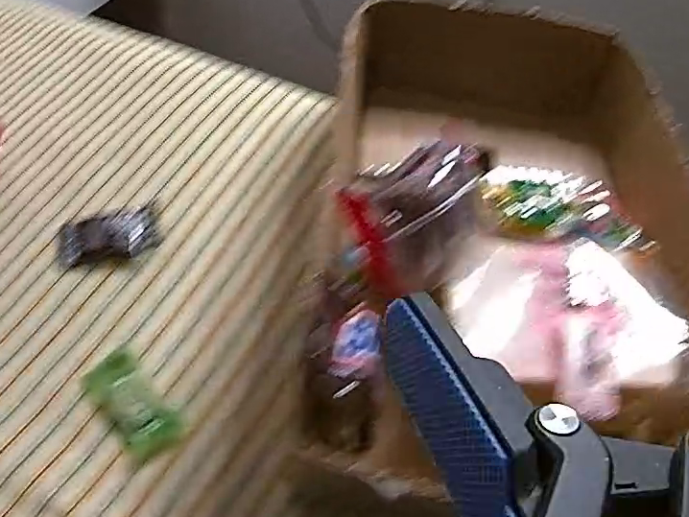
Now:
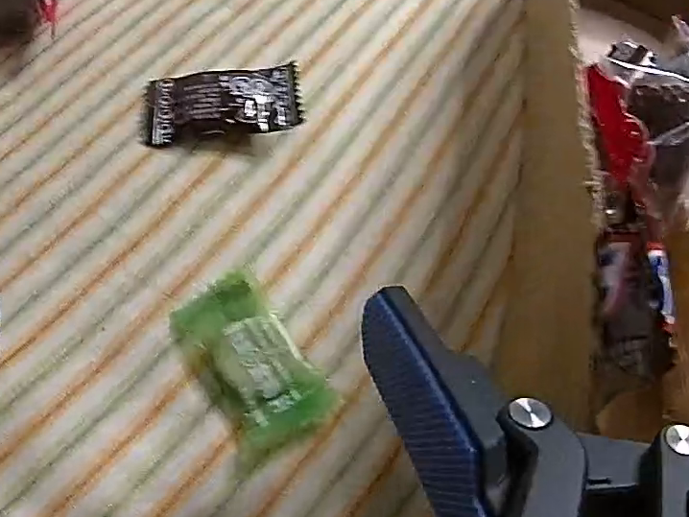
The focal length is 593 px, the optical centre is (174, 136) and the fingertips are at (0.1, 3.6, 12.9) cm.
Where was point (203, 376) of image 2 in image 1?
[101, 415]
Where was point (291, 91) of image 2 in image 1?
[150, 226]
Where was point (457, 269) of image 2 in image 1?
[279, 328]
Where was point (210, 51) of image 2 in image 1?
[102, 197]
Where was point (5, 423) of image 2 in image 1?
out of view
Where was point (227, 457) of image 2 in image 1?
[122, 461]
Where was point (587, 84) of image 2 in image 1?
[337, 203]
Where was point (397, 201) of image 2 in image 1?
[235, 288]
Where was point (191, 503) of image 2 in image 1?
[100, 491]
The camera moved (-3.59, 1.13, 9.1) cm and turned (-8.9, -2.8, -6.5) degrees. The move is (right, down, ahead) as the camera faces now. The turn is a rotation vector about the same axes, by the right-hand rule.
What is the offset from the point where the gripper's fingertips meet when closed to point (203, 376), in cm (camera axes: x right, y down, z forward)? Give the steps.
In image 1: (101, 415)
Lens distortion: too large to triangulate
Depth ≈ 14.4 cm
Right of the camera ≈ 0.8 cm
Down from the camera ≈ 6.2 cm
Offset = (right, down, depth) - fingertips = (0.8, 6.2, 14.4) - (0.1, 3.6, 12.9) = (0.7, 2.6, 1.5) cm
Between the fingers? no
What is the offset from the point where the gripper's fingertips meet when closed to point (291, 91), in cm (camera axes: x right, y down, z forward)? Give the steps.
In image 1: (150, 226)
Lens distortion: small
Without the rotation = (150, 226) rotated by (8.9, 2.8, 6.5) degrees = (174, 132)
Disparity in x = 174 - 291 = -117 px
Pixels from centre = 174 - 174 = 0 px
Depth = (focal length × move right - pixels from centre × move ahead) / disparity = (593 × (-3.59) - 0 × 9.1) / (-117) = (-2128.87 - 0) / (-117) = -2128.87 / (-117) = 18.2 cm
Right of the camera = (x - centre x) × depth / focal length = (291 - 174) × 18.2 / 593 = 3.6 cm
Down from the camera = (y - centre y) × depth / focal length = (91 - 136) × 18.2 / 593 = -1.4 cm
Offset = (right, down, depth) - fingertips = (3.6, -1.4, 18.2) - (0.1, 3.6, 12.9) = (3.5, -5.0, 5.3) cm
Between the fingers? no
